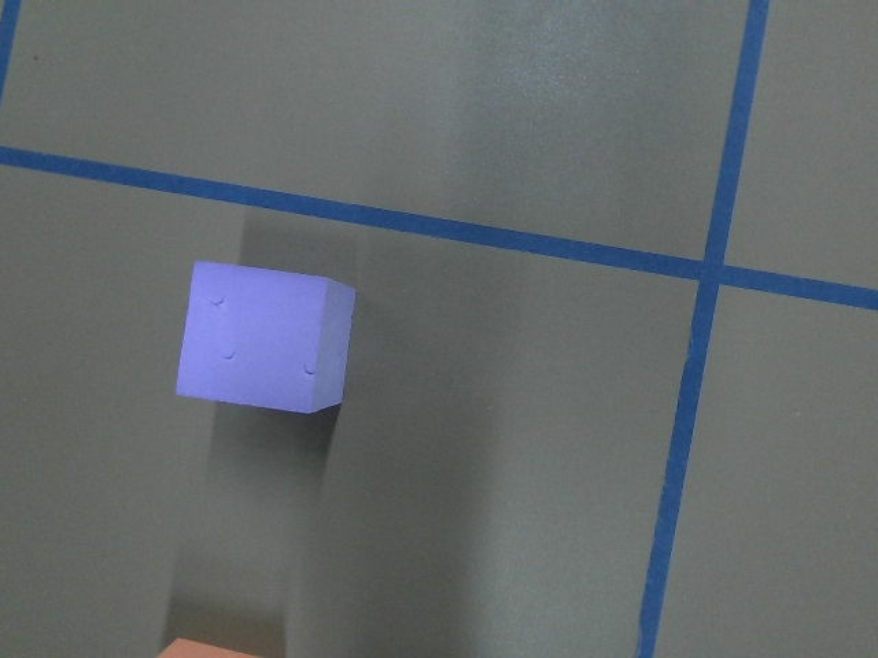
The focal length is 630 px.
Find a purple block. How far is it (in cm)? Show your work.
Pixel: (266, 336)
Edge pixels: (257, 405), (276, 270)
Size in the image = sqrt((276 - 257)^2 + (405 - 270)^2) = 136 px
Physical size: about 5.9 cm
Distance from the camera = focal length * physical size / size in the image = 630 * 5.9 / 136 = 27.3 cm
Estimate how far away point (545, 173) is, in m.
0.330
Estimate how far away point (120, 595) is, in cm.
34.2
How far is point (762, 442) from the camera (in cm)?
31.8
